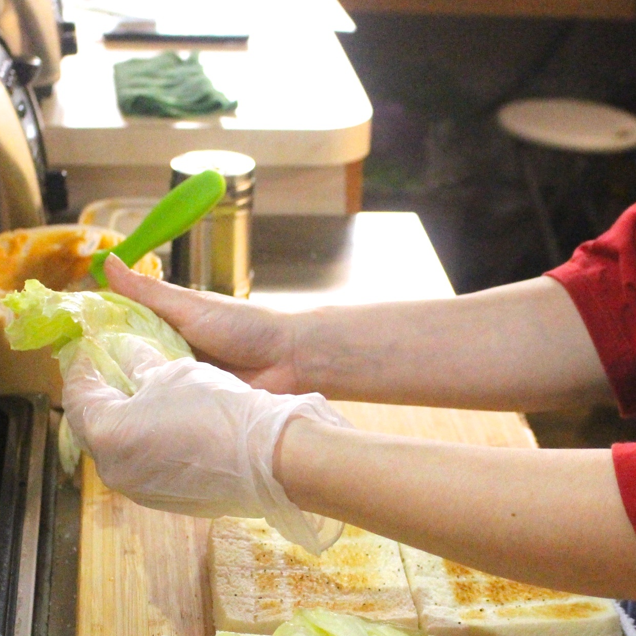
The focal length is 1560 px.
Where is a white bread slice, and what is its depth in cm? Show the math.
Pixel: (500, 607)
Opposite edges: (411, 589), (621, 634)
Size in the image = √((621 − 411)² + (634 − 589)²) = 215 px
Real size ≈ 13.0 cm
Depth = focal length × real size / size in the image = 1560 × 13.0 / 215 = 94.3 cm
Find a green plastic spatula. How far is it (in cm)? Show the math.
Pixel: (165, 221)
Opposite edges: (92, 276), (222, 176)
Size in the image = √((222 − 92)² + (276 − 176)²) = 164 px
Real size ≈ 10.6 cm
Depth = focal length × real size / size in the image = 1560 × 10.6 / 164 = 100.8 cm
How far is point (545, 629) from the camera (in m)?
0.937
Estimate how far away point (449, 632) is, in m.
0.931
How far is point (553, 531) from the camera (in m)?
0.788
